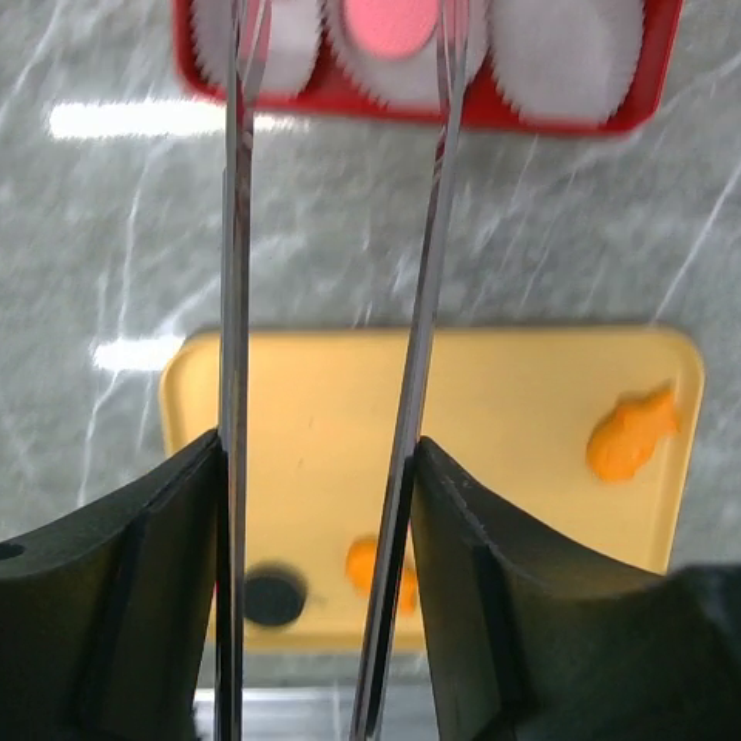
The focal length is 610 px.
**If the camera pans right, does the orange fish cookie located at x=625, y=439 leave the frame later or earlier than whatever is at the centre right now?**
Later

**If the right half of the photo were blacked out, could you still see the part of the yellow tray located at x=519, y=397?**
No

